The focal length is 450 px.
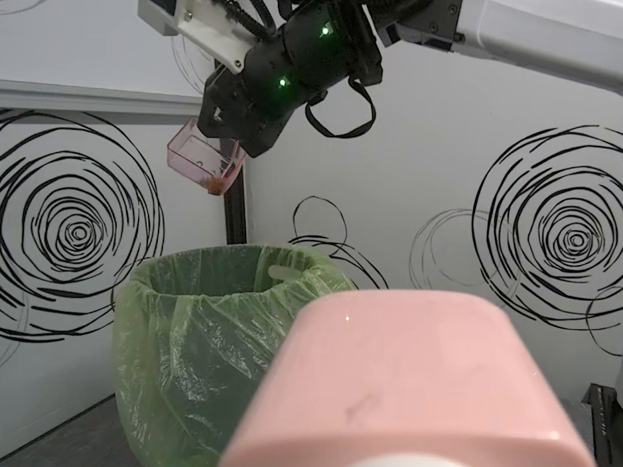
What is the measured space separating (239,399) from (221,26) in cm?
29.9

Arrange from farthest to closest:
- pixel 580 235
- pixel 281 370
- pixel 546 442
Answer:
1. pixel 580 235
2. pixel 281 370
3. pixel 546 442

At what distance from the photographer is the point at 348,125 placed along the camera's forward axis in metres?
0.83

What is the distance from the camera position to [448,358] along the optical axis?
79 millimetres

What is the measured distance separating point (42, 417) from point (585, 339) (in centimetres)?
84.1

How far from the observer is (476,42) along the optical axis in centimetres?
32.8

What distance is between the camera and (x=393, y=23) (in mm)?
332

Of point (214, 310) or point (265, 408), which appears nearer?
point (265, 408)

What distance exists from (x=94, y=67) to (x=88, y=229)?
8.73 inches

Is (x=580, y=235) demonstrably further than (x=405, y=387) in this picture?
Yes

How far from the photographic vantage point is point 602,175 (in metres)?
0.62

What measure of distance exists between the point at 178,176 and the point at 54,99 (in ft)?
0.80

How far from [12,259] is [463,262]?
65.9cm

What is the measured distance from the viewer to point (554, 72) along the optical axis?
32.7cm

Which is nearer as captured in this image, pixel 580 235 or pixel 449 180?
pixel 580 235

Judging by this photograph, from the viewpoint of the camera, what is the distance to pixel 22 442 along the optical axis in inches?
27.12

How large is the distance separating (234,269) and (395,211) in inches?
13.13

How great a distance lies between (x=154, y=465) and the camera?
1.398 feet

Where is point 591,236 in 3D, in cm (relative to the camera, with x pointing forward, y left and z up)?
(63.9, -44.7, -0.3)

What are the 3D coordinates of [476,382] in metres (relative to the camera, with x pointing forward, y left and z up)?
(0.071, -0.028, -0.024)

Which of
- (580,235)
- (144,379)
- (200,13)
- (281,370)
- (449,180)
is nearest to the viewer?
(281,370)

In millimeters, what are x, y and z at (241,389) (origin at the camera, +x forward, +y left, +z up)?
(404, 58, -130)

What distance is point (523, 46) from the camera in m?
0.32
